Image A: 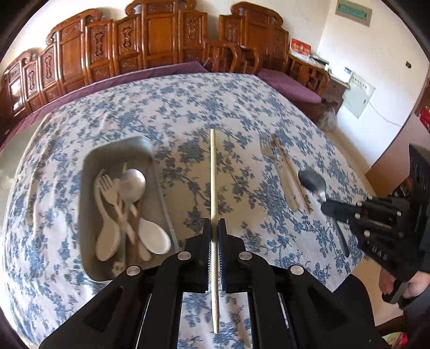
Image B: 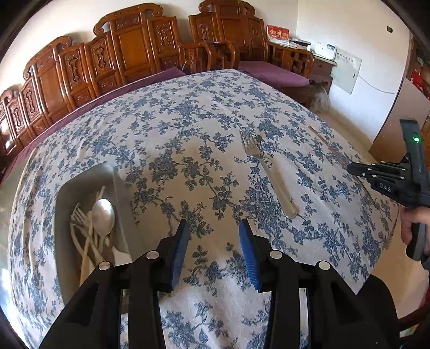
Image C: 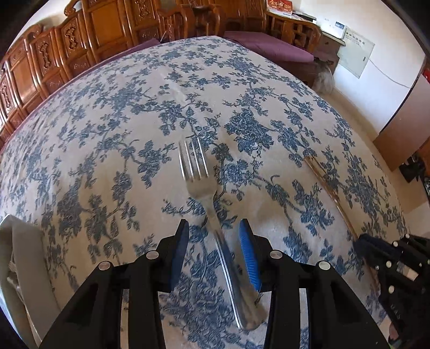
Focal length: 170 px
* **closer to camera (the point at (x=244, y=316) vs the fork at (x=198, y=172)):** point at (x=244, y=316)
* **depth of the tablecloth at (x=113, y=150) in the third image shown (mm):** 170
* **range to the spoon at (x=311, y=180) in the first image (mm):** 159
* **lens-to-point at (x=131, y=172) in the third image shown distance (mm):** 157
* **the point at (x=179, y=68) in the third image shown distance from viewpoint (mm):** 262
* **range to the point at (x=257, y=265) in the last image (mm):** 75
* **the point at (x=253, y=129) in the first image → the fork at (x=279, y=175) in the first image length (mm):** 146
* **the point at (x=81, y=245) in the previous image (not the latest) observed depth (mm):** 173
